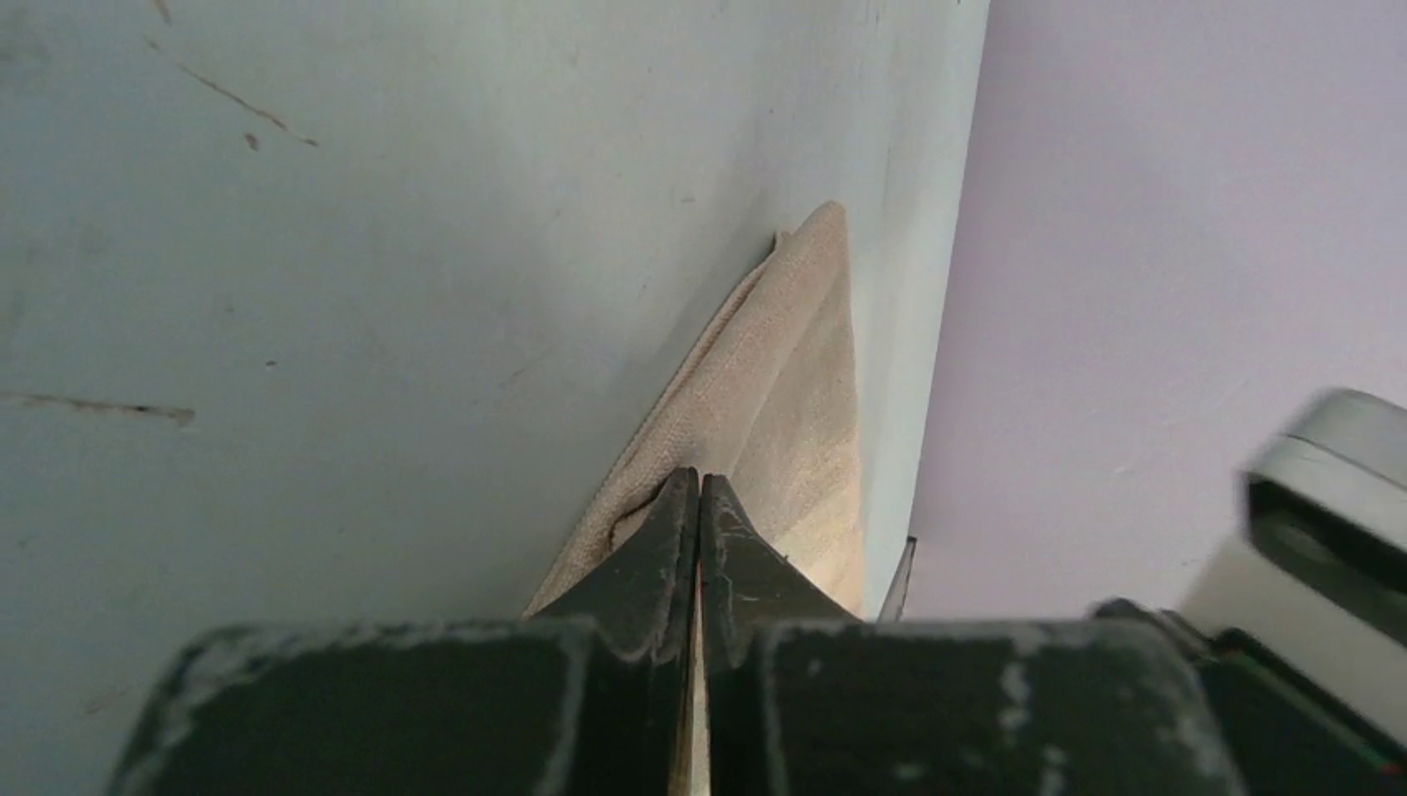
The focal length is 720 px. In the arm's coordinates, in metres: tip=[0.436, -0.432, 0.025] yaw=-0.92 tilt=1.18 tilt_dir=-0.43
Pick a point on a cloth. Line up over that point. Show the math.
Cloth: pixel (749, 422)
Going straight down, the gripper lands at: (658, 476)
Gap right in the picture ≈ 0.028 m
Gap up in the picture ≈ 0.001 m
Picture right, in the arm's axes = (cos(yaw), sin(yaw)) = (cos(-0.92), sin(-0.92)) = (0.606, -0.796)
Picture up, in the arm's axes = (-sin(yaw), cos(yaw)) = (0.796, 0.606)
Move = gap right × picture right + gap up × picture up = 0.028 × (0.606, -0.796) + 0.001 × (0.796, 0.606) = (0.018, -0.022) m
Goal = tip + move = (0.436, -0.432) + (0.018, -0.022) = (0.454, -0.454) m
Length of the move = √(0.018² + (-0.022)²) = 0.028 m
Already lined up (within 0.02 m)? 0.028 ≥ 0.02, so no
